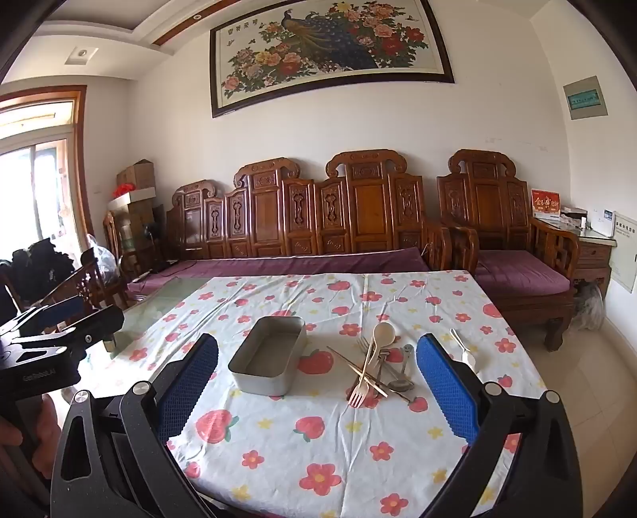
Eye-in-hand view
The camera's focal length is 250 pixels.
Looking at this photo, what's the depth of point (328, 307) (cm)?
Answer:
71
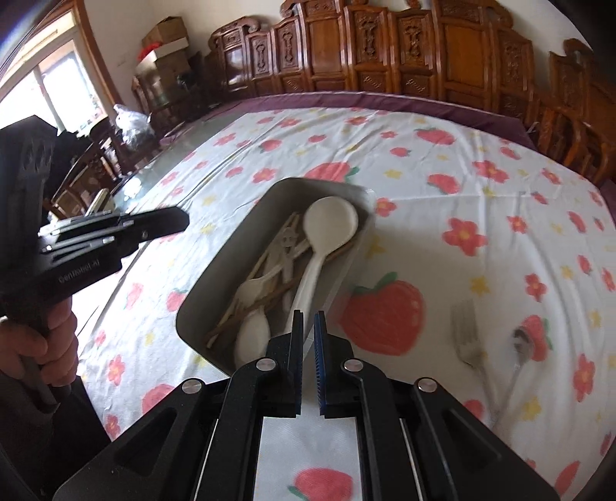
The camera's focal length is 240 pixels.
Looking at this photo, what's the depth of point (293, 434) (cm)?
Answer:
16
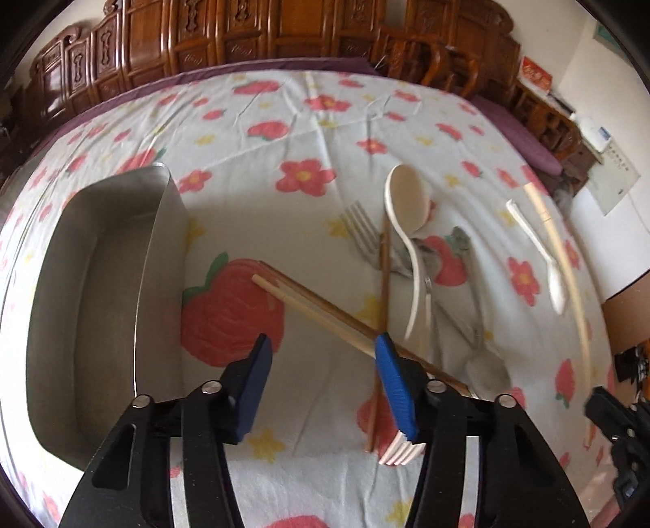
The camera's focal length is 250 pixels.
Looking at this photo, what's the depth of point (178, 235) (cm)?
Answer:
16
